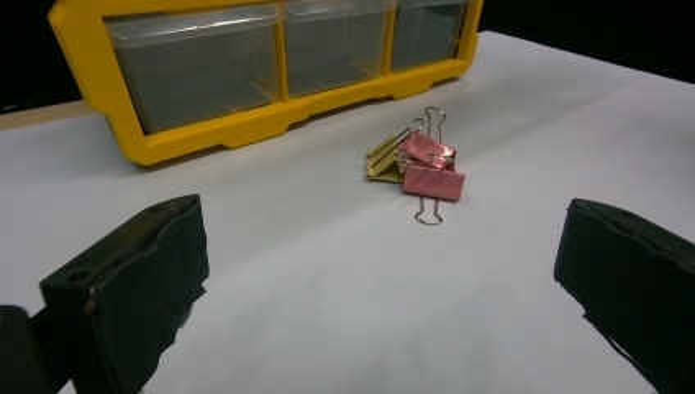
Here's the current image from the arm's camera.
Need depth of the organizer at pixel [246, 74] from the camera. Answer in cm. 29.0 cm
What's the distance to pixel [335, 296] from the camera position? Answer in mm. 190 mm
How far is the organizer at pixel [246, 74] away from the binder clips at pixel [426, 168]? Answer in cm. 16.4 cm
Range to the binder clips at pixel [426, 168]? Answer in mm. 251 mm
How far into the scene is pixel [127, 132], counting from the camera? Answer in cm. 24.6 cm
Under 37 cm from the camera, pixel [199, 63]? Yes
